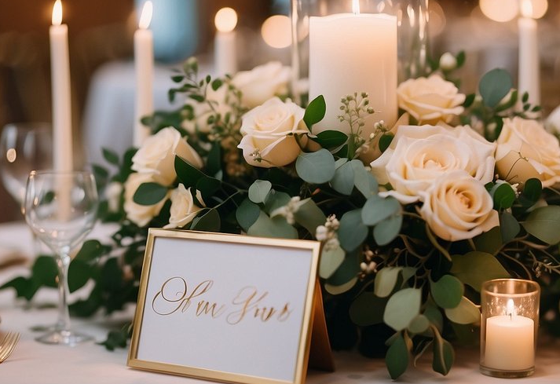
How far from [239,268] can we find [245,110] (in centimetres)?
29

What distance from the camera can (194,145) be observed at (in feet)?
4.20

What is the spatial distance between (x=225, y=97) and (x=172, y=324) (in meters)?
0.36

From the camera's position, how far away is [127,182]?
4.36 feet

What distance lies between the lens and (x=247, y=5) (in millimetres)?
10924

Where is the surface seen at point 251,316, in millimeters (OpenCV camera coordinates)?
(-31, 139, 1042)

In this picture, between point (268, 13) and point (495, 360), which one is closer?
point (495, 360)

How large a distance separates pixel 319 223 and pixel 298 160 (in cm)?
8

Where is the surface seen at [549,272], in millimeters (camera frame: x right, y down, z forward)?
(351, 104, 1203)

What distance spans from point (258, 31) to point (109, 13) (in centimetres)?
155

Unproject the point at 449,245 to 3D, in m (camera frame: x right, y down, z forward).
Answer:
(0.20, 0.06, 1.10)

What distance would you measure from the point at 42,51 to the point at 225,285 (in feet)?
24.4

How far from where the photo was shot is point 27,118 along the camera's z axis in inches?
276

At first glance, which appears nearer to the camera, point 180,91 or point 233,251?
point 233,251

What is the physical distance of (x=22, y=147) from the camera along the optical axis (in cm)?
171

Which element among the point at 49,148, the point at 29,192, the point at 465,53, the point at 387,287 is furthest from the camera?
the point at 49,148

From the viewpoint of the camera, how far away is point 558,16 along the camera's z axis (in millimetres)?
10526

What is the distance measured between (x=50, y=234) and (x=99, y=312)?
0.22 meters

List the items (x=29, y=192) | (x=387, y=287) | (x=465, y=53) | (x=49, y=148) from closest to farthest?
(x=387, y=287) → (x=29, y=192) → (x=465, y=53) → (x=49, y=148)

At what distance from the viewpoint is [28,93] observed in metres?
6.77

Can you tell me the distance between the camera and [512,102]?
4.28ft

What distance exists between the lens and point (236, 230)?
1175 mm

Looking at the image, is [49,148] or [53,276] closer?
[53,276]
